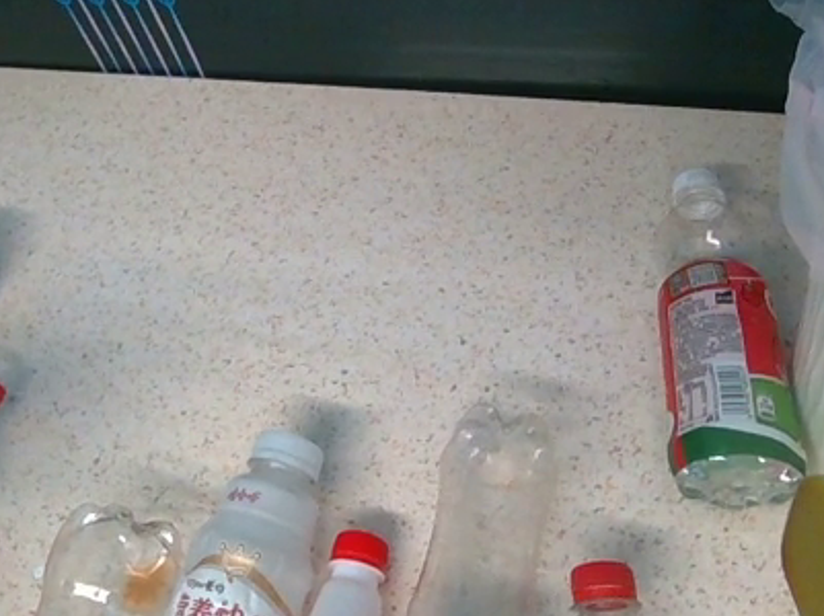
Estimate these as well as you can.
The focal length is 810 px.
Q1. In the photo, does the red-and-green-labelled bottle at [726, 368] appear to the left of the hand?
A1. no

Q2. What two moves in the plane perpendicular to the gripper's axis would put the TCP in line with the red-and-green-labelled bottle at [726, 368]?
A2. 17.3 cm to the right / 16.9 cm down

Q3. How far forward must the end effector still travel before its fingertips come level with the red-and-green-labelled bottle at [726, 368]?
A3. roughly 25.7 cm

